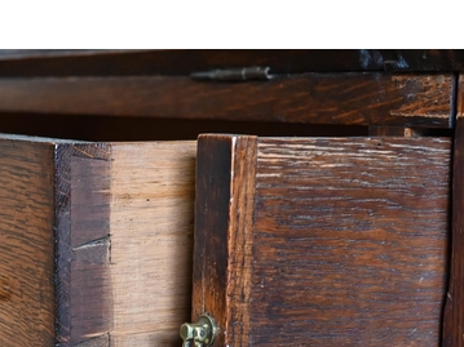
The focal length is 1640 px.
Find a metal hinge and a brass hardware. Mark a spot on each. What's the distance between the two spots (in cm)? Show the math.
Metal hinge: at (234, 74), depth ≈ 85.2 cm
Brass hardware: at (200, 343), depth ≈ 68.5 cm
Difference across the image ≈ 13.9 cm
Depth difference = 85.2 - 68.5 = 16.7 cm
Total distance = √(difference across the image² + depth difference²) = √(13.9² + 16.7²) = 21.7 cm
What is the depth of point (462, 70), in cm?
73.6
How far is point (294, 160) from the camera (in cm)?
68.5
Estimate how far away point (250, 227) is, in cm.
67.6
